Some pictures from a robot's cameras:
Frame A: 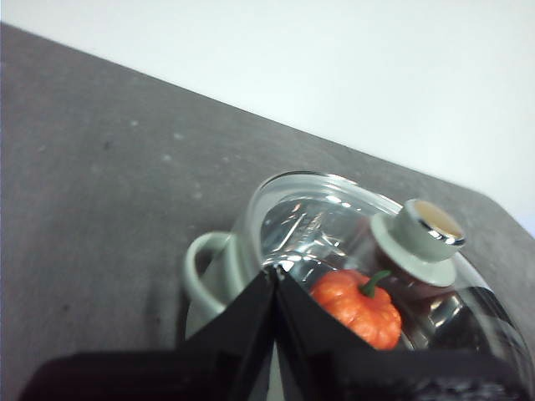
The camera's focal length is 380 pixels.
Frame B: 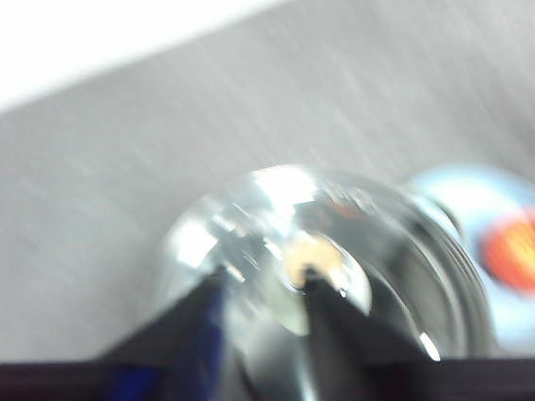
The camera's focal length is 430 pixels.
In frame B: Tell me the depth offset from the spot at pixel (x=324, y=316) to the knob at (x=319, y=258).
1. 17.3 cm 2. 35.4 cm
1. 17.3 cm
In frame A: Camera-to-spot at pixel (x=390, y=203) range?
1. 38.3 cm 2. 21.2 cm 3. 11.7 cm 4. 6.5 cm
1. 38.3 cm
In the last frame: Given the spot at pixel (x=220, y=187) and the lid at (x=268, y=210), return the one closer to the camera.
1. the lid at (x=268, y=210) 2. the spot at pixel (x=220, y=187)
1. the lid at (x=268, y=210)
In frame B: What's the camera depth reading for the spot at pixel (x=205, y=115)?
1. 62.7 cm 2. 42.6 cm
1. 62.7 cm
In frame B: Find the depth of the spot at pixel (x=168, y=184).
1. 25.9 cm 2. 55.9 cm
2. 55.9 cm
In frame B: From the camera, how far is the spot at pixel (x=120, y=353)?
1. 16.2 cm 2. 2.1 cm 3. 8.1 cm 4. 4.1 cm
3. 8.1 cm
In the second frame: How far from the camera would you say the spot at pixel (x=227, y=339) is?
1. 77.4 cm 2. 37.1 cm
2. 37.1 cm
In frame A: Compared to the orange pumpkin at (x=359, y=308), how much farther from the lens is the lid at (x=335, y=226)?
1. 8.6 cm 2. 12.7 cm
1. 8.6 cm
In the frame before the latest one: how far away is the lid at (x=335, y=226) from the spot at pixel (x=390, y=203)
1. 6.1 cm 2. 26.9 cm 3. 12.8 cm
1. 6.1 cm
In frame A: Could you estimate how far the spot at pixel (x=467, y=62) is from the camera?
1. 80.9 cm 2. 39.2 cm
1. 80.9 cm
